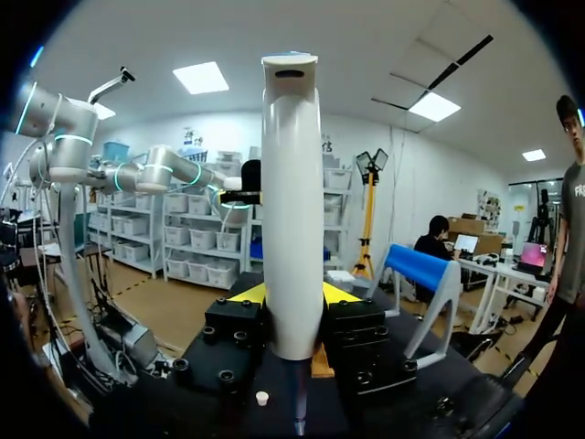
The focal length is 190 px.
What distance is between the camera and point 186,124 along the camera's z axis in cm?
261.8

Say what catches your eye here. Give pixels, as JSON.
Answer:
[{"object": "pipette", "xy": [292, 229]}]

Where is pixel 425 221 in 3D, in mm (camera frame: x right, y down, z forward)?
(2186, 121, 2752)

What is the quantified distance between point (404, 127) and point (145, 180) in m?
3.470

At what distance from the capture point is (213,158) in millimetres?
2641

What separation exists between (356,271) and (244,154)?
2179 mm

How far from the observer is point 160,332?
1.111 metres

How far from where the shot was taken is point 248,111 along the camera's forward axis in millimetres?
2642

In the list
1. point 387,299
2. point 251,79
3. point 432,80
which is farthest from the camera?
point 251,79

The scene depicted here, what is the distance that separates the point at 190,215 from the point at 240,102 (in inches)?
69.83

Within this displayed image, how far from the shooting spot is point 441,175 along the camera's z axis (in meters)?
2.744

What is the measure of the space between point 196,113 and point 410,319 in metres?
3.617

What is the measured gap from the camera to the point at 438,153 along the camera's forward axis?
107.64 inches

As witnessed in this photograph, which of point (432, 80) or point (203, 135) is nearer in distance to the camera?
point (432, 80)

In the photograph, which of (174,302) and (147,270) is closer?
(174,302)

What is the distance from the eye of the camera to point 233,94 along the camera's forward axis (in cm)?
221.1

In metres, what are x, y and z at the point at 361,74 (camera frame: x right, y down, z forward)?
(0.708, -1.529, 1.615)

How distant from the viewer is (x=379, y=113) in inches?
95.25
